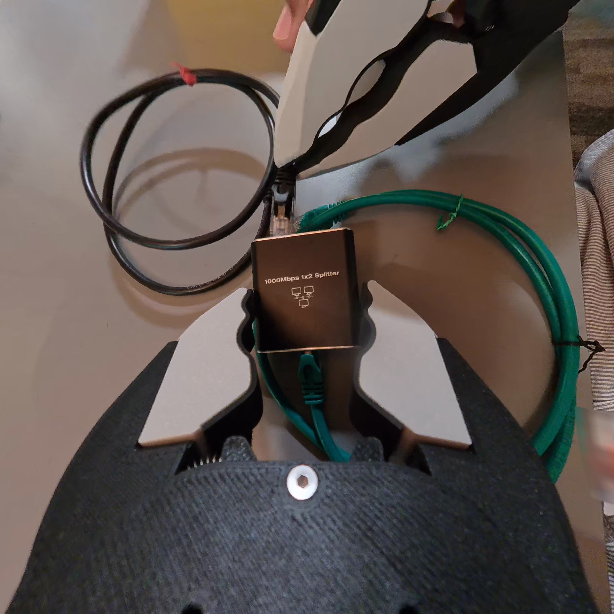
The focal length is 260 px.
Query: Judging from the image, how far is point (424,228) from the table at pixel (66,332)?
Result: Around 24.7 centimetres.
Query: Quick one: depth of the switch at pixel (304,292)?
Result: Around 12.5 centimetres.
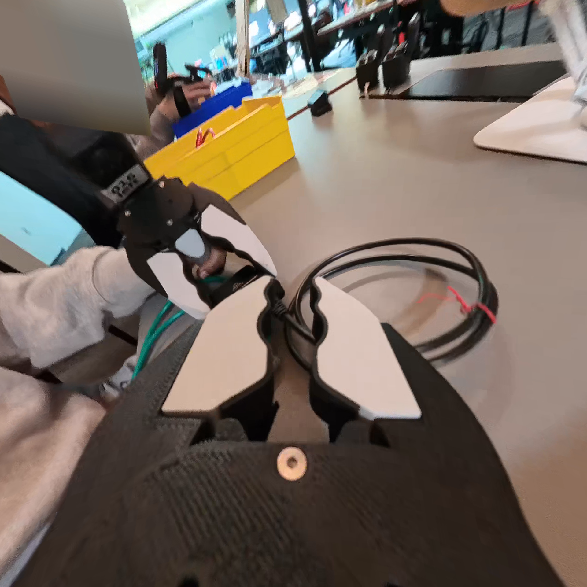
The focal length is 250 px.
Query: Judging from the image, how far is the yellow plastic bin at pixel (235,152) from point (349,193)?
Result: Around 23.7 centimetres.
Query: Quick one: depth of point (349,193)?
Result: Around 34.1 centimetres.
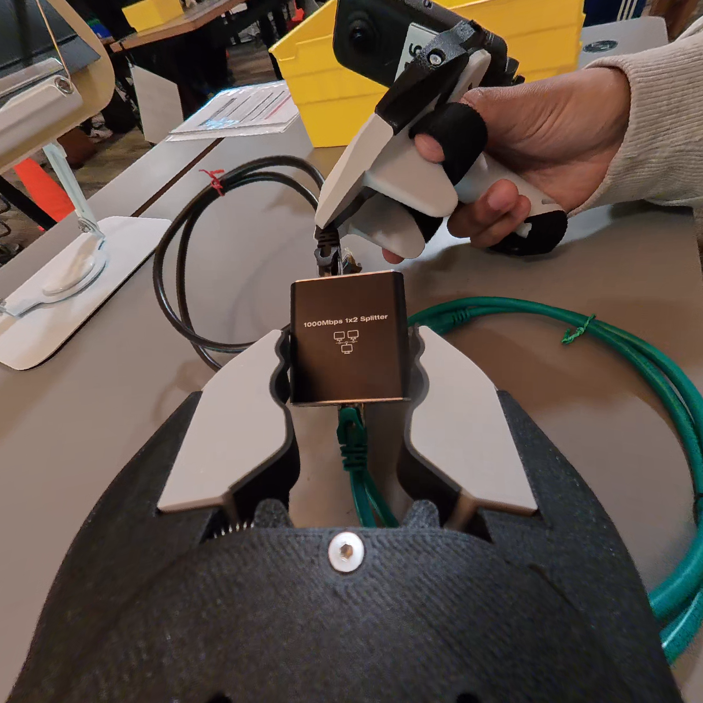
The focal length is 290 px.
Query: Judging from the image, how far is point (157,402) from the black switch at pixel (348,365)?
Result: Around 18.2 centimetres.
Query: Quick one: depth of the grey table at pixel (95,418)?
Result: Around 23.1 centimetres.
